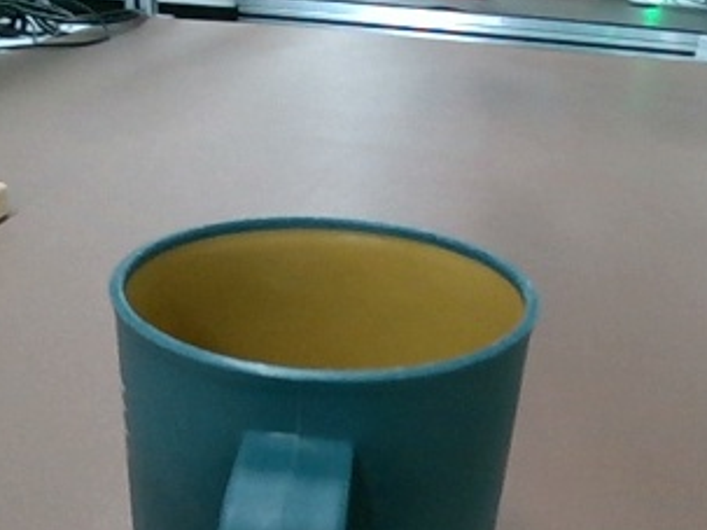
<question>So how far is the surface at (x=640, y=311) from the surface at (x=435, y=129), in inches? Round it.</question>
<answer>Around 16 inches.</answer>
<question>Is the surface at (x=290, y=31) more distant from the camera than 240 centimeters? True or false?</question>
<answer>False</answer>
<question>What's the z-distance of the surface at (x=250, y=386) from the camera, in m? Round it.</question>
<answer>I'd say 0.14 meters.</answer>
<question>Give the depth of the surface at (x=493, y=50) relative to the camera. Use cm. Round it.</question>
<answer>It's roughly 134 centimeters from the lens.</answer>
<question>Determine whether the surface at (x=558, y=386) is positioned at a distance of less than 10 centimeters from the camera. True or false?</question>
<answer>False</answer>
